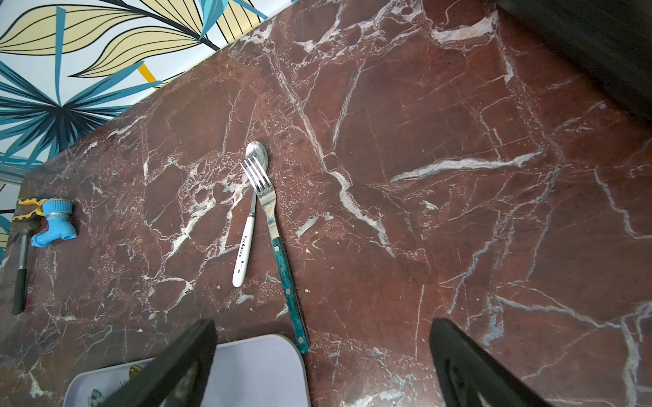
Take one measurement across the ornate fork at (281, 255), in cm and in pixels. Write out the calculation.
Real size ≈ 21.5 cm
Edge pixels: (251, 157), (309, 344)
Apparent size = √((309 − 251)² + (344 − 157)²) = 196 px
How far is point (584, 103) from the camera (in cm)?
20.3
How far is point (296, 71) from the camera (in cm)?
33.4
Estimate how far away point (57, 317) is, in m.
0.40
